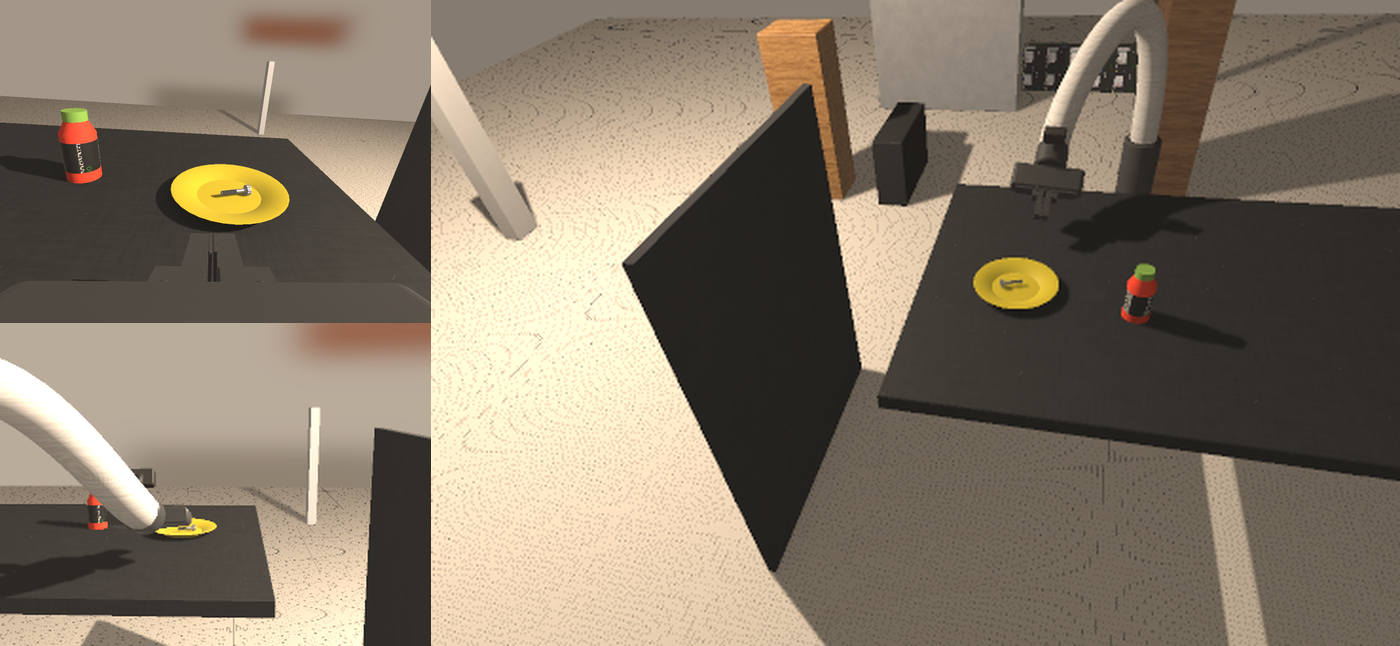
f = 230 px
Query: What's the distance to the plate @ x=233, y=207 from the camera position?
Result: 286 mm
Query: Tell me the distance between the surface at x=304, y=150 and the bottle @ x=79, y=147.
Result: 2658 mm
Query: How far is the bolt @ x=245, y=191 away from the surface at x=55, y=202?
Result: 233 mm
Query: Determine whether the bolt @ x=245, y=191 is positioned at a distance of less than 100 mm from the camera. Reply YES or NO.
Result: NO
Query: I'd like the distance from the camera to the surface at x=121, y=232.
Result: 238 mm
